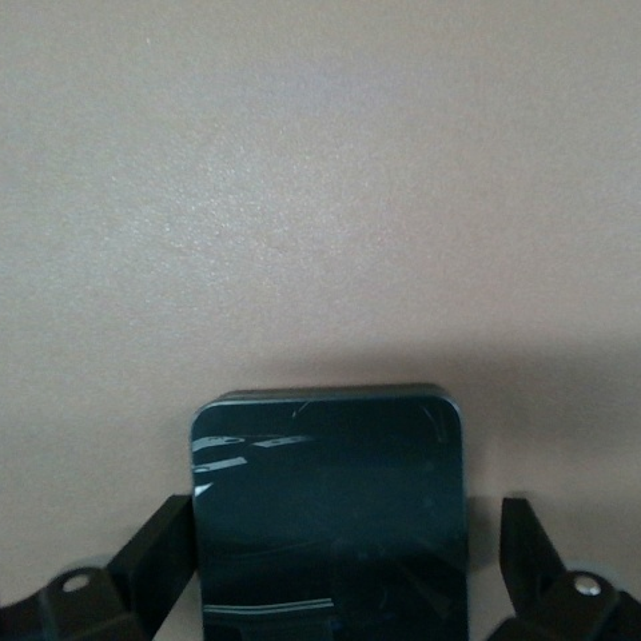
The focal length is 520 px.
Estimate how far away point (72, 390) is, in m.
0.15
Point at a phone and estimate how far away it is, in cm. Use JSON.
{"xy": [329, 493], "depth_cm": 13.5}
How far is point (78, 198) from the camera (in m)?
0.15
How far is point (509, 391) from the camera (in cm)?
14.9
